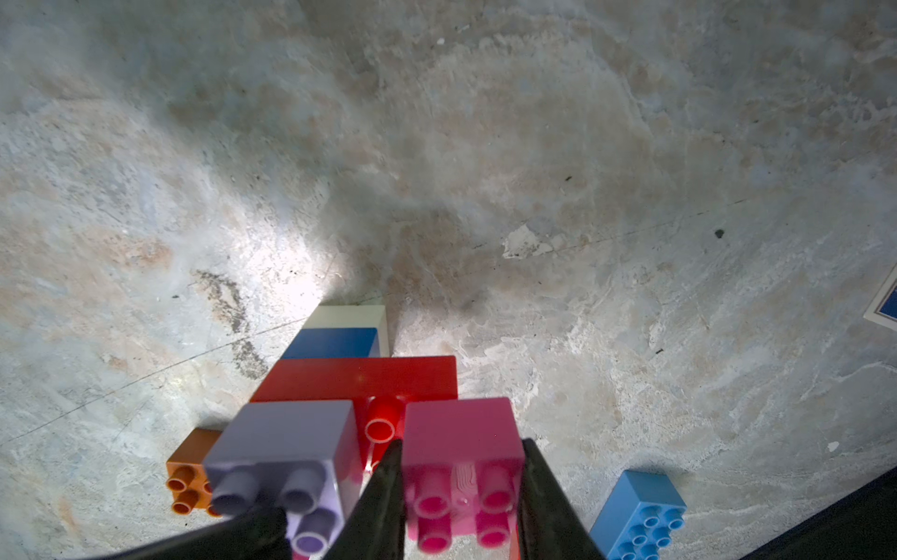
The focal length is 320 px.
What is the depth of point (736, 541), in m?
0.243
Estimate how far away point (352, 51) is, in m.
0.109
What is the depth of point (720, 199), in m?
0.137
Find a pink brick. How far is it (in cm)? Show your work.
Position in the image: (462, 448)
Edges: (403, 478), (521, 473)
Size in the image = sqrt((521 - 403)**2 + (478 - 473)**2) = 118 px
True size ~ 2.9 cm
Depth = focal length * true size / size in the image = 320 * 2.9 / 118 = 7.9 cm
